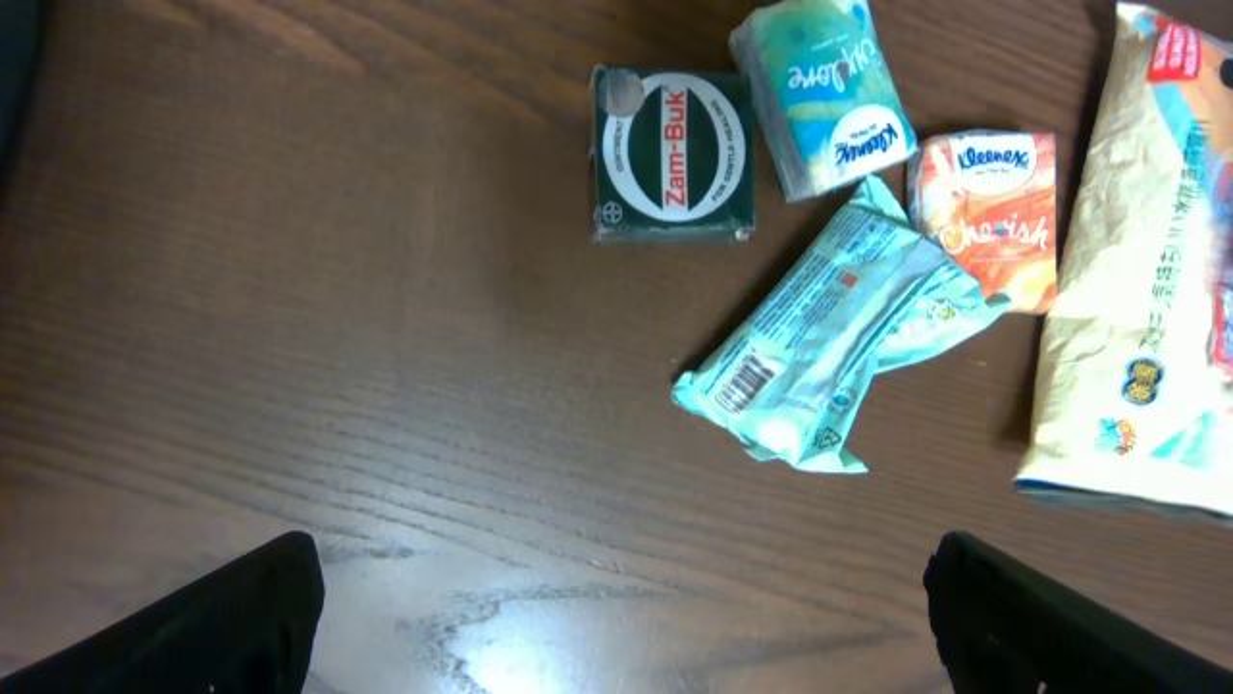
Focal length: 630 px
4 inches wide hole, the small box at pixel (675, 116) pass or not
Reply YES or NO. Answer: YES.
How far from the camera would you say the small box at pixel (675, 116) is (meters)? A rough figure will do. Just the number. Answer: 0.24
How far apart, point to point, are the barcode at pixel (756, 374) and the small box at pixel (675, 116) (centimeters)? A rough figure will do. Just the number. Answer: 10
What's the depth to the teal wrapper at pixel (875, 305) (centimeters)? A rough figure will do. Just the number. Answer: 24
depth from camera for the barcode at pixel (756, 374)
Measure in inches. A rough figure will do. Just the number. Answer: 10
